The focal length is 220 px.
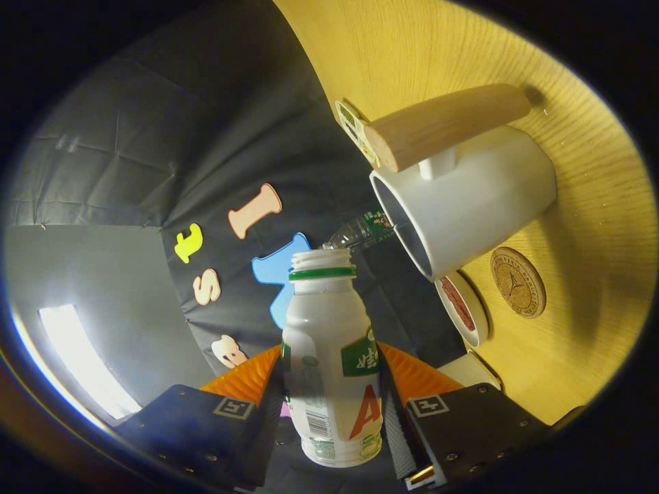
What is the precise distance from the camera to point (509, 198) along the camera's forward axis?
82 millimetres

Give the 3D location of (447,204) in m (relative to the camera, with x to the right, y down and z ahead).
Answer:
(0.052, -0.022, 0.088)

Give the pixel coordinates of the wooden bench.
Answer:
[583,356]

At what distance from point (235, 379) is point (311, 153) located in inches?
35.03

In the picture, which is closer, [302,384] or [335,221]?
[302,384]

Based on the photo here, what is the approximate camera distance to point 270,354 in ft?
0.368

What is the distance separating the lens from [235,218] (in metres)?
0.915

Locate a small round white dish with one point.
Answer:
(465, 311)

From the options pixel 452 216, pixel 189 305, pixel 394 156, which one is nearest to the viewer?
pixel 394 156

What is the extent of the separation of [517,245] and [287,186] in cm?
81.4

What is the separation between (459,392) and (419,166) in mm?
111

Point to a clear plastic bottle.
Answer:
(364, 232)

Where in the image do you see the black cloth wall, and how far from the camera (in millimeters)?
[178, 137], 644 millimeters

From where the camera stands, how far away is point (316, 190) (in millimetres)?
816

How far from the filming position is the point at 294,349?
98 mm

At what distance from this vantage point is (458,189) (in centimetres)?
8.6

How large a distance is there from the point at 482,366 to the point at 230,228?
1.048 meters

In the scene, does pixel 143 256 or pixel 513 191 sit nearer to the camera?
pixel 513 191

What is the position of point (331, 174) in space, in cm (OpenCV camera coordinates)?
(0.5, -31.0, 80.1)

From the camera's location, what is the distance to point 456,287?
30.3cm

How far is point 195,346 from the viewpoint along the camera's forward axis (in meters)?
1.038
